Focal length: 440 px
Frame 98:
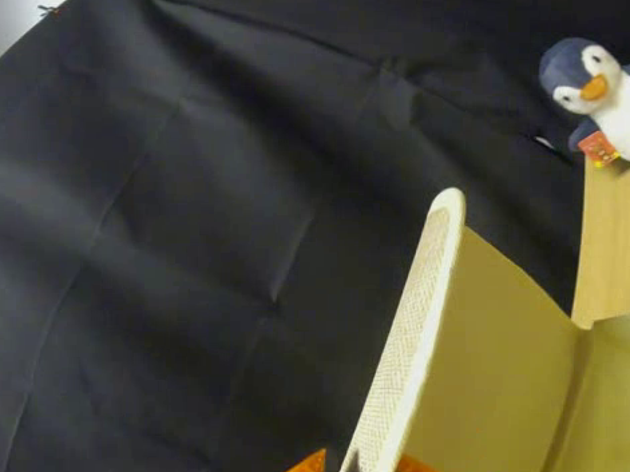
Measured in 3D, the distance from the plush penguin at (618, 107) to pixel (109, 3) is 117.5 centimetres.
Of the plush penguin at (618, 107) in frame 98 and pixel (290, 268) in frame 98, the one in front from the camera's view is the plush penguin at (618, 107) in frame 98.
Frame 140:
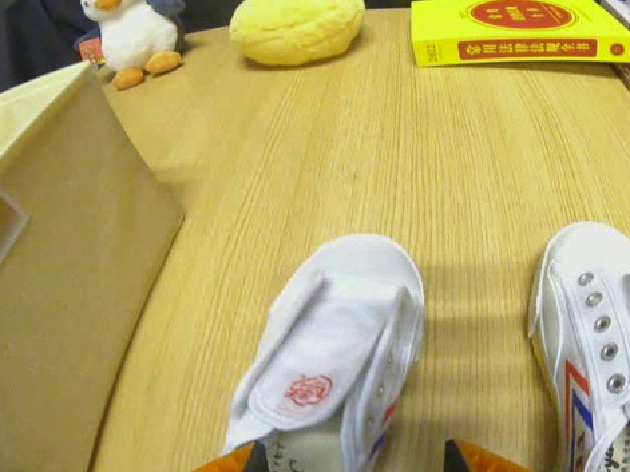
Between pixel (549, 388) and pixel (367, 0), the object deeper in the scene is pixel (367, 0).
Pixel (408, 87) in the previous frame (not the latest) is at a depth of 91.0 centimetres.
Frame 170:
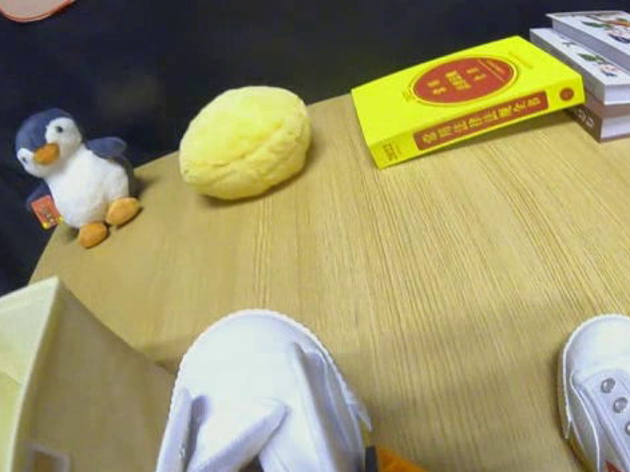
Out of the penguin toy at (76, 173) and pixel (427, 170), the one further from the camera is the penguin toy at (76, 173).
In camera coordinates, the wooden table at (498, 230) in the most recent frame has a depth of 36.9 centimetres.
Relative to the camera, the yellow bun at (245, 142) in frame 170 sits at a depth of 47.0 centimetres.
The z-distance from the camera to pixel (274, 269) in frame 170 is 42.9 centimetres.
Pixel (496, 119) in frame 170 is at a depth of 44.4 centimetres.
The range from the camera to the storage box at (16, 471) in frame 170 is 13.6 centimetres.
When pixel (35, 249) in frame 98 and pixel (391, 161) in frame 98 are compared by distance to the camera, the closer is pixel (35, 249) in frame 98.
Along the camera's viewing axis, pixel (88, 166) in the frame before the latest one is 25.2 centimetres out.
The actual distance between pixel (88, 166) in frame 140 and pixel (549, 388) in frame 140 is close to 31.9 centimetres.
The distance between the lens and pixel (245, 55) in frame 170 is 67.8 centimetres.
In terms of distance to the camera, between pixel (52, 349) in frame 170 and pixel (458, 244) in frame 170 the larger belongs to pixel (458, 244) in frame 170.
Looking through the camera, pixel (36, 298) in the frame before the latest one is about 21.2 centimetres away.
